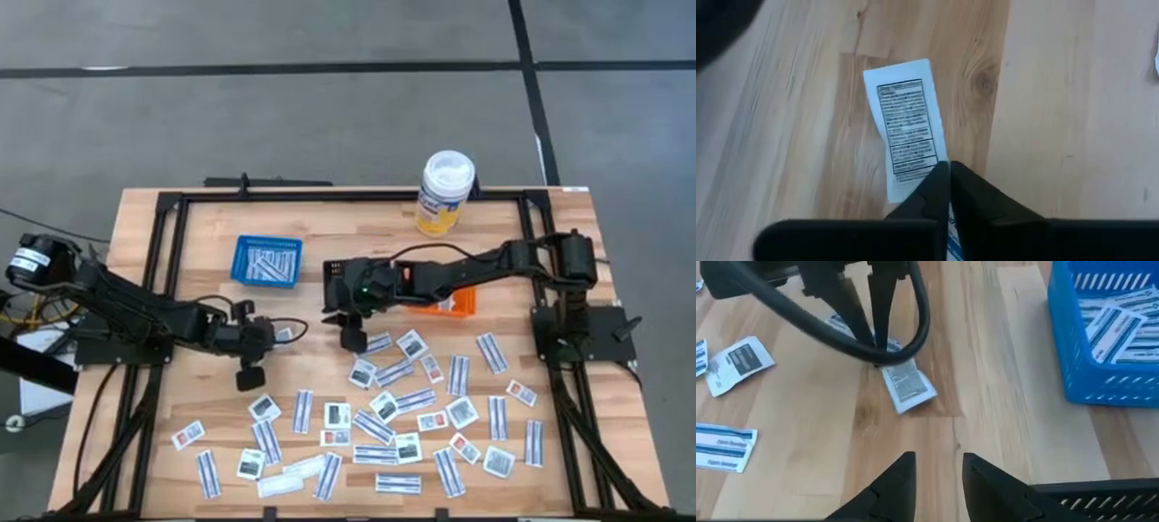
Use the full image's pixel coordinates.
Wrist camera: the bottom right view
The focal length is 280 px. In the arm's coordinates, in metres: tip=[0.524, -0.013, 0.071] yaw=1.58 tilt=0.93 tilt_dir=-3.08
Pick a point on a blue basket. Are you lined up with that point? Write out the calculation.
Blue basket: at (1117, 355)
Spot straight below the gripper: (939, 511)
Offset right in the picture ≈ 0.146 m
Offset up in the picture ≈ 0.113 m
Picture right, in the arm's axes = (cos(yaw), sin(yaw)) = (cos(1.58), sin(1.58)) = (-0.009, 1.000)
Picture up, in the arm's axes = (-sin(yaw), cos(yaw)) = (-1.000, -0.009)
Move = offset right · picture right + offset up · picture up = 0.146 · (-0.009, 1.000) + 0.113 · (-1.000, -0.009) = (-0.114, 0.145) m
Goal = tip + move = (0.524, -0.013) + (-0.114, 0.145) = (0.410, 0.132) m
Length of the move = √((-0.114)² + 0.145²) = 0.184 m
Lined up (within 0.02 m)? 0.184 ≥ 0.02, so no
